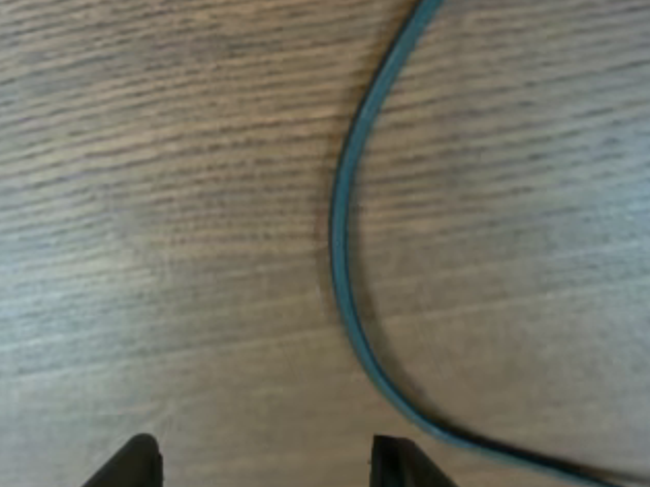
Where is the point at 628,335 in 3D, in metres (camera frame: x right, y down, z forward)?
(0.078, 0.023, 0.178)

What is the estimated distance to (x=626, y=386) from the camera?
190 millimetres

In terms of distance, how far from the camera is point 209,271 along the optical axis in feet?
0.512

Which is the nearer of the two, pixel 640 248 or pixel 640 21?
pixel 640 21

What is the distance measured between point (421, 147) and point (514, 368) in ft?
0.241

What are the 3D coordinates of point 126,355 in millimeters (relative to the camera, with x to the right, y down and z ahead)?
(-51, 29, 170)

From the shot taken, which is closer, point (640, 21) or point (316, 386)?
point (640, 21)

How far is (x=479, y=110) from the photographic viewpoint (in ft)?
0.450

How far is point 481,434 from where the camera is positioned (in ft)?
0.648

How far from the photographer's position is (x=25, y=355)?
0.167 metres

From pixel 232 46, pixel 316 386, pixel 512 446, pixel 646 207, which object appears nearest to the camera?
pixel 232 46

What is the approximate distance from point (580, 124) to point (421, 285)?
5.1 centimetres

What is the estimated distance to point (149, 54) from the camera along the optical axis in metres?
0.125

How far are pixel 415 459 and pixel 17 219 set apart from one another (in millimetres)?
104

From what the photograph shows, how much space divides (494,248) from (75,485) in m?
0.142

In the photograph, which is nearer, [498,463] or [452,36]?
[452,36]

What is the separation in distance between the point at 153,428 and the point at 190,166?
85 millimetres

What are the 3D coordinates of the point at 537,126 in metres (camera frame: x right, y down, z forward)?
(0.043, -0.024, 0.141)

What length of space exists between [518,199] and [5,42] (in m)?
0.111

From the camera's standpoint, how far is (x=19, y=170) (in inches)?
5.37

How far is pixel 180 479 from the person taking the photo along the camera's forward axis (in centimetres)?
20.1

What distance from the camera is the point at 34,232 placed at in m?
0.146

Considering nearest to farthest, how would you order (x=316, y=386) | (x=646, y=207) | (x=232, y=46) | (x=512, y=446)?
(x=232, y=46)
(x=646, y=207)
(x=316, y=386)
(x=512, y=446)
